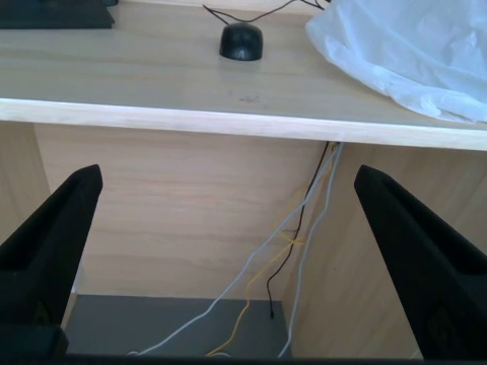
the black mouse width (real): 48 mm
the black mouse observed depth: 380 mm
